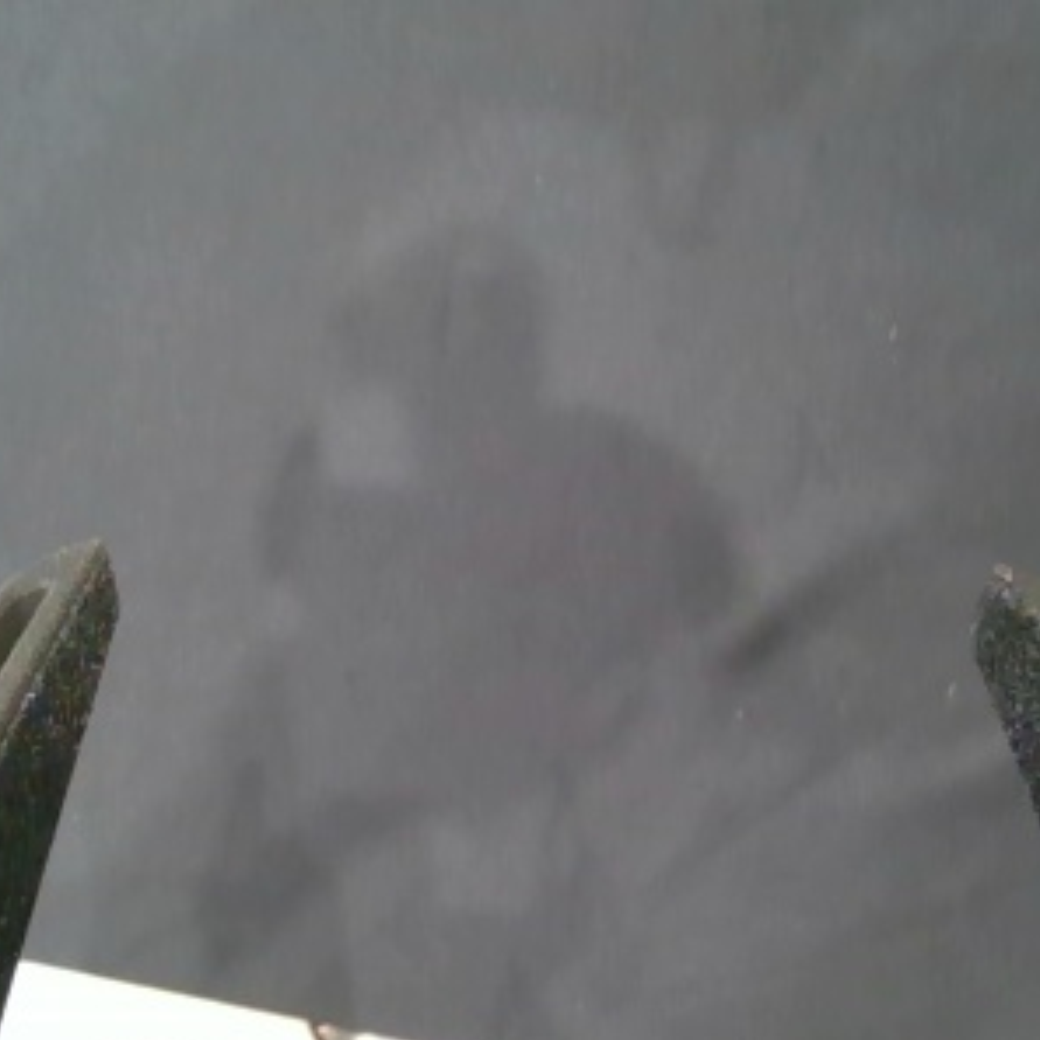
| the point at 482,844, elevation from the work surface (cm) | 0.0 |
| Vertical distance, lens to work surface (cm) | 34.6 |
